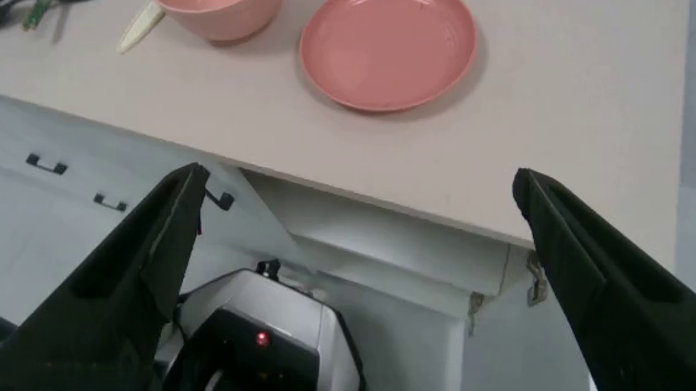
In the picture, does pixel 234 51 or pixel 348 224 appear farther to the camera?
pixel 348 224

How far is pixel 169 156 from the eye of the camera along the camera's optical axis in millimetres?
521

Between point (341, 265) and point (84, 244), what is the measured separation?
878 millimetres

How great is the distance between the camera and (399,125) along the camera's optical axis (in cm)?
38.8

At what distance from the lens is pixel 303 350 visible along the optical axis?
3.436 ft

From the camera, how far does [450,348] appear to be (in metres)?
1.023

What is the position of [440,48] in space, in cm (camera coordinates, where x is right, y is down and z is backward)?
(9.6, -15.3, -41.8)

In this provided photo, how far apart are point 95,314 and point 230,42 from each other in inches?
17.16

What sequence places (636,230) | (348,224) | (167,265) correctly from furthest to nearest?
(348,224), (636,230), (167,265)

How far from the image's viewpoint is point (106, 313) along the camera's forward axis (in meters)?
0.069

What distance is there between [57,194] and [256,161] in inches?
52.92

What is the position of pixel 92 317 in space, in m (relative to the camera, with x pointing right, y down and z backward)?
(-0.044, 0.021, -0.068)

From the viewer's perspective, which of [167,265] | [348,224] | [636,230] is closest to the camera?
[167,265]

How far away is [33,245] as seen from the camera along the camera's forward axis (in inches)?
51.39

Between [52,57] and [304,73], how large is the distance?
0.324 meters

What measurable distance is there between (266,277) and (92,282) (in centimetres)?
108.9

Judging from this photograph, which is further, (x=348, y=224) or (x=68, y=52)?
(x=348, y=224)

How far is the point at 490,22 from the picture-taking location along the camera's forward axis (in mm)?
430

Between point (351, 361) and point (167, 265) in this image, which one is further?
point (351, 361)

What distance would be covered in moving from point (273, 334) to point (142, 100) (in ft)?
2.621

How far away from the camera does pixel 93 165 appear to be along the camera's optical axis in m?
0.813

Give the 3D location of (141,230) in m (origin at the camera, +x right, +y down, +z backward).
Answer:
(-0.047, 0.008, -0.090)

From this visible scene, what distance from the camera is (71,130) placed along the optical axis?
22.68 inches
